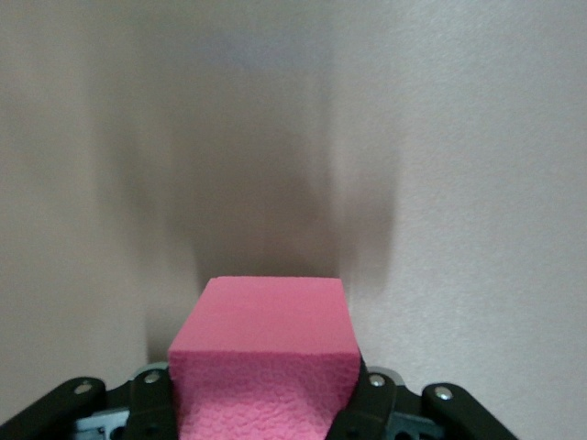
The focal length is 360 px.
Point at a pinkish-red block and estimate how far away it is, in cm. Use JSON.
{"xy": [266, 357], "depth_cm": 11.0}
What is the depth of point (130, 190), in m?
0.179
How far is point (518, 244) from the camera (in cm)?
15.8
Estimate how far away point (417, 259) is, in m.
0.165
